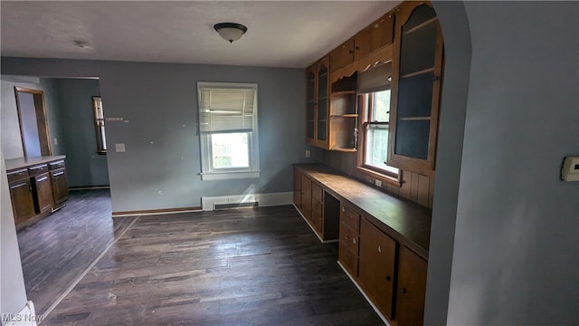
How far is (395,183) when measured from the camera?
245cm

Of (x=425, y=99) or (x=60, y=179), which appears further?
(x=60, y=179)

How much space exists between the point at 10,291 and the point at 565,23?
3.09 meters

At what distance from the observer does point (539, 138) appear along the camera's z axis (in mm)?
1028

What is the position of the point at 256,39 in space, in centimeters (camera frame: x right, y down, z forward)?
(-36, -136, 285)

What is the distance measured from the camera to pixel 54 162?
443 cm

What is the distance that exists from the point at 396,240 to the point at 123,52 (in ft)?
12.8

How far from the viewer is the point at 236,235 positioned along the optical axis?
3.45m

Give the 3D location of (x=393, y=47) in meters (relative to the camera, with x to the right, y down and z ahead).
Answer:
(0.79, -0.88, 1.99)

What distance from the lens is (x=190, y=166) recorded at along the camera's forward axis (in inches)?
170

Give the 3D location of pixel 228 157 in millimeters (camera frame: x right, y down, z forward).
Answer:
(-1058, -102, 4492)

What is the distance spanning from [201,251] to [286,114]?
2578 mm

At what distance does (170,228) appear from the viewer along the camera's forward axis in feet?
12.2

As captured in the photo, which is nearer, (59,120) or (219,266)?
(219,266)

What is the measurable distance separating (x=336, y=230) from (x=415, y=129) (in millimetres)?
1850

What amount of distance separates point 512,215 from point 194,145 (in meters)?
4.10

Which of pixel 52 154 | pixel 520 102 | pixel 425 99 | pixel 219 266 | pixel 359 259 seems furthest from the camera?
pixel 52 154

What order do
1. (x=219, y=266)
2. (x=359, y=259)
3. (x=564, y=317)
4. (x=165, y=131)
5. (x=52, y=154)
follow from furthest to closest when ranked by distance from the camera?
(x=52, y=154) → (x=165, y=131) → (x=219, y=266) → (x=359, y=259) → (x=564, y=317)

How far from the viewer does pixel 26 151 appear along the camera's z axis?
15.4 feet

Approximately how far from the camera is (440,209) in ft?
3.56

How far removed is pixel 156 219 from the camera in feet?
13.3

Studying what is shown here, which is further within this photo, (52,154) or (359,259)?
(52,154)

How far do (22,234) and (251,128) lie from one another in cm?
348
